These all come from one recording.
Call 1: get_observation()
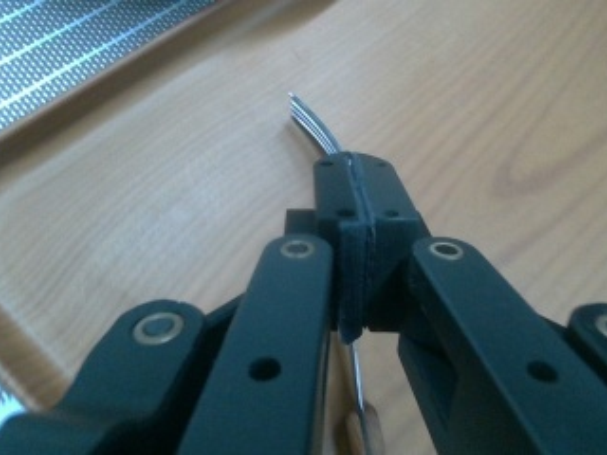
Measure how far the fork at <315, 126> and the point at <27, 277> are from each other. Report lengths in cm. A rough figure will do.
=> It comes to 11 cm.
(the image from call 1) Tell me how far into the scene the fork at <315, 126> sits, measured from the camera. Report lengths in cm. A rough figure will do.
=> Looks like 15 cm.
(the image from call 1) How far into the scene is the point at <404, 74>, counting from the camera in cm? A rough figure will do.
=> The camera is 17 cm from the point at <404, 74>.
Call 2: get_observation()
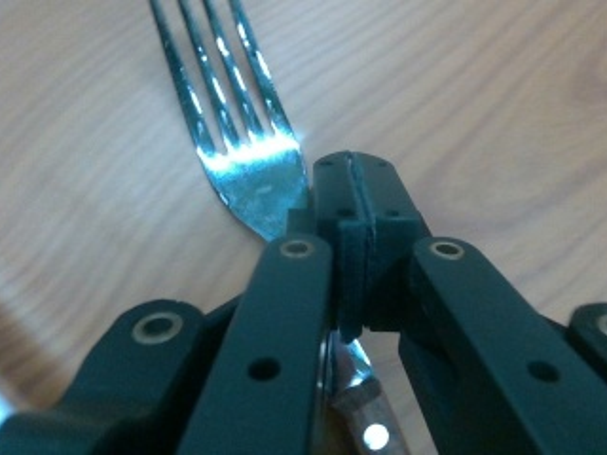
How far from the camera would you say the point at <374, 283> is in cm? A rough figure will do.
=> Estimated at 8 cm.
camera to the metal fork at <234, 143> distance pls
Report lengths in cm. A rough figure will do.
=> The camera is 10 cm from the metal fork at <234, 143>.
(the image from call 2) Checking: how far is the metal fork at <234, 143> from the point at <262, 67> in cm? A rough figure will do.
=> roughly 2 cm
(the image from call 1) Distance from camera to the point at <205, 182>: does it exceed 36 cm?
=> no
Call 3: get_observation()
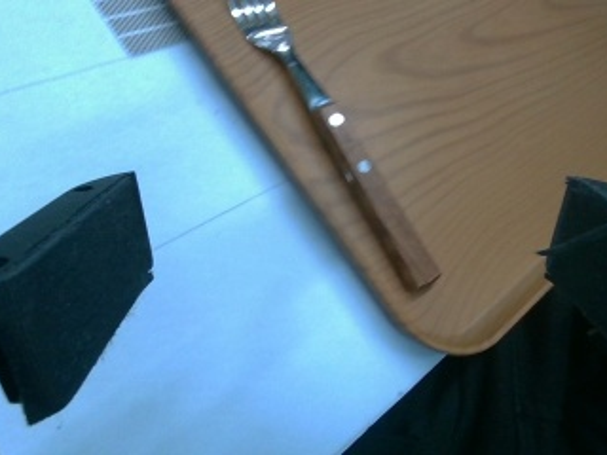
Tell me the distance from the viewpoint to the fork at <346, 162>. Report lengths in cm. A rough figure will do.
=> Maybe 20 cm.
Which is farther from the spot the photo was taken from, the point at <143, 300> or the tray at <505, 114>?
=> It's the tray at <505, 114>.
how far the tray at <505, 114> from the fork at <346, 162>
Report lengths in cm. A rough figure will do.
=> About 12 cm, straight-line.
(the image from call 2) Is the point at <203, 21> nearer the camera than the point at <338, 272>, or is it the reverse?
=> It's the point at <338, 272>.
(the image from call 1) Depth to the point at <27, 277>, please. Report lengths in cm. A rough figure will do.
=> Roughly 13 cm from the viewpoint.
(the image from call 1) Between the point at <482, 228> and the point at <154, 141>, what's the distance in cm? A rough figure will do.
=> They're about 13 cm apart.
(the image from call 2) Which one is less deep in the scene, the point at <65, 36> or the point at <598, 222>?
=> The point at <65, 36> is closer.
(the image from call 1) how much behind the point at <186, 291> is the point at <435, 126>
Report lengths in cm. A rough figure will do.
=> It's 3 cm deeper.
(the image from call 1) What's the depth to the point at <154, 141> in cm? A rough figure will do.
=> 14 cm or so.
